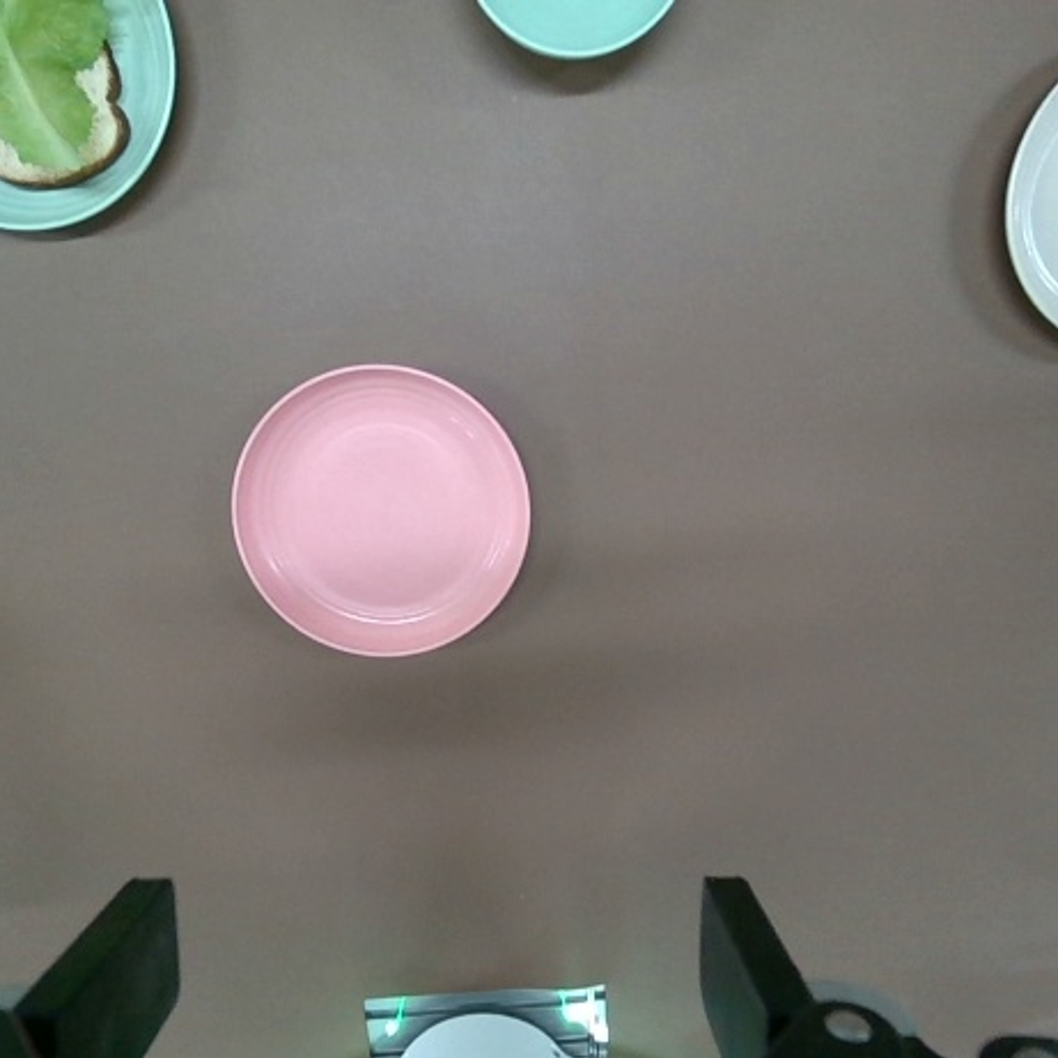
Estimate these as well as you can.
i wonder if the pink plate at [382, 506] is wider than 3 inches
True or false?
True.
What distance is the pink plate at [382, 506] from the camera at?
About 24.1 inches.
